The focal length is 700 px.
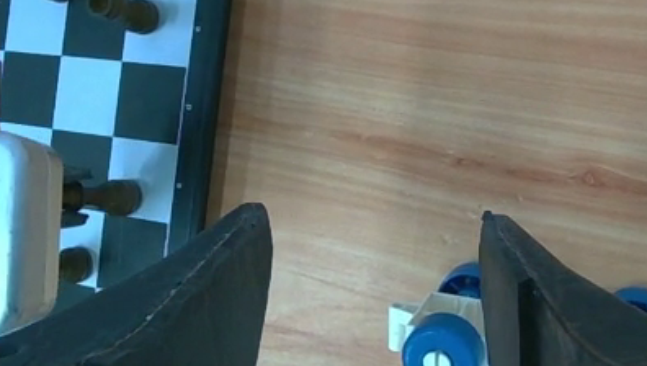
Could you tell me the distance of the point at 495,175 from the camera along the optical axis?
0.950ft

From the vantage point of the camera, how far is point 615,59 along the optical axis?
0.883 feet

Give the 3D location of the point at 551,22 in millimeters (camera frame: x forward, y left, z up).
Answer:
(279, -95, 67)

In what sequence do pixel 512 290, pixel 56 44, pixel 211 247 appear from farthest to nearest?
pixel 56 44, pixel 211 247, pixel 512 290

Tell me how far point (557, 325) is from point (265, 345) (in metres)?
0.265

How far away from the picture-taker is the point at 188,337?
0.313 ft

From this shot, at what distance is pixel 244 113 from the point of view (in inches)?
13.21

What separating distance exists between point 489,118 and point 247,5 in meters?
0.128

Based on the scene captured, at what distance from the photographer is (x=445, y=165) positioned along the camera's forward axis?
0.978ft

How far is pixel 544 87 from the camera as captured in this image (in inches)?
11.04

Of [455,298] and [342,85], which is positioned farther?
[342,85]

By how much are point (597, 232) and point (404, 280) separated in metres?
0.084

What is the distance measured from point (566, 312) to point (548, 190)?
0.206 meters

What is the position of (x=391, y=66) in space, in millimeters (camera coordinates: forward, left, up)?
(307, -31, 52)

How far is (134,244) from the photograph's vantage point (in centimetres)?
33.5

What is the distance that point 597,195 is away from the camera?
27.3 cm

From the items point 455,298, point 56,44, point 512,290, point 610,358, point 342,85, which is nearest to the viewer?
point 610,358

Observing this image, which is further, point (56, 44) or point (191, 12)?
point (56, 44)

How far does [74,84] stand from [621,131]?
252 millimetres

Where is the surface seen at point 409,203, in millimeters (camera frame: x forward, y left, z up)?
(305, -38, -9)

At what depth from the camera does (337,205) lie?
318 mm

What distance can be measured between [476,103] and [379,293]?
93mm
